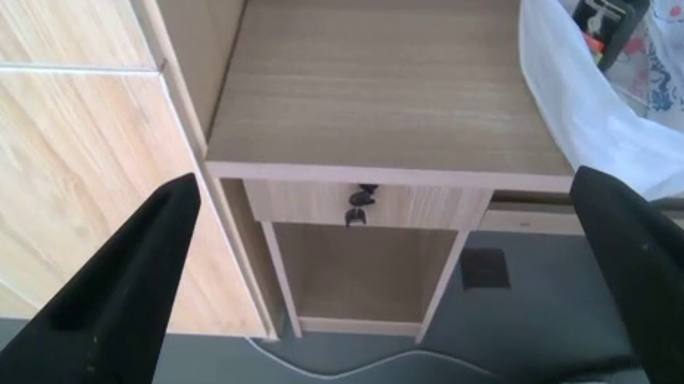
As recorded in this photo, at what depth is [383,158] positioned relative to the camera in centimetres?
50.9

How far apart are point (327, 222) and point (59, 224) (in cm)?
37.2

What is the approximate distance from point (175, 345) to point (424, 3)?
0.889 m

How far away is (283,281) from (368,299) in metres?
0.269

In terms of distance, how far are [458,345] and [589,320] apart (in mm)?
324

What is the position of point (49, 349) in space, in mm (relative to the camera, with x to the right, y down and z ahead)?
(-47, 25, 76)

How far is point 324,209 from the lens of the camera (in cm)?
58.9

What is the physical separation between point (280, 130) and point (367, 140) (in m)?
0.094

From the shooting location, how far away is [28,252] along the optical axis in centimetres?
74.7

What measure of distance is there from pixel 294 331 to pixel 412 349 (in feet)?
0.888

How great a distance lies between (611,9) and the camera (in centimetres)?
51.8

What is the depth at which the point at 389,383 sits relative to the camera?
1054 mm

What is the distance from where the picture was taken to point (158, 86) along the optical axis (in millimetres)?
436

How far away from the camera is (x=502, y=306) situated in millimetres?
1162

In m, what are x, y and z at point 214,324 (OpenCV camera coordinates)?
(-0.260, 0.269, 0.977)

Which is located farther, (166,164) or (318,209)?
(318,209)

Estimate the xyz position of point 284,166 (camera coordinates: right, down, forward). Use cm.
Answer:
(-6.0, -2.5, 50.7)

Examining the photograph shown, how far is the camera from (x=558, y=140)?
0.511 m

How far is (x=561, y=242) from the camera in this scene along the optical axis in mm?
1279

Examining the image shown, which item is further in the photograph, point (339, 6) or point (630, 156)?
point (339, 6)

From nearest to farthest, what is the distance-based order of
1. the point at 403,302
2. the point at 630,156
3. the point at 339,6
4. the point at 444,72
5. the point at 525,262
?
the point at 630,156 → the point at 444,72 → the point at 339,6 → the point at 403,302 → the point at 525,262

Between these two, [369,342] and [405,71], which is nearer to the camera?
[405,71]

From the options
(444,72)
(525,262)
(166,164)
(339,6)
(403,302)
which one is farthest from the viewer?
(525,262)
